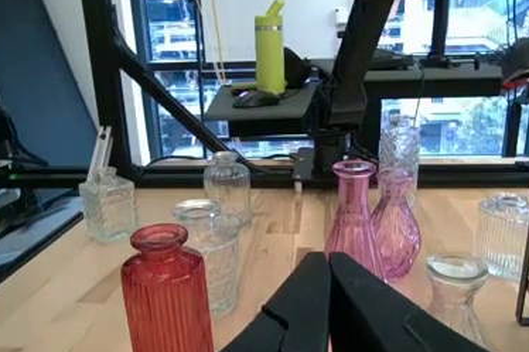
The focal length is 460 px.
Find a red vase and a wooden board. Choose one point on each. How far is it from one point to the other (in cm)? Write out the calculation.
Red vase: at (161, 274), depth ≈ 27.3 cm
Wooden board: at (48, 318), depth ≈ 43.0 cm
Offset in the image plane ≈ 16.6 cm
Depth offset = 43.0 - 27.3 = 15.7 cm
Straight-line distance = √(offset in the image plane² + depth offset²) = √(16.6² + 15.7²) = 22.8 cm
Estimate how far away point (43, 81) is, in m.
3.10
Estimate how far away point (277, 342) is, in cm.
6.3
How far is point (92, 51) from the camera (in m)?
0.71
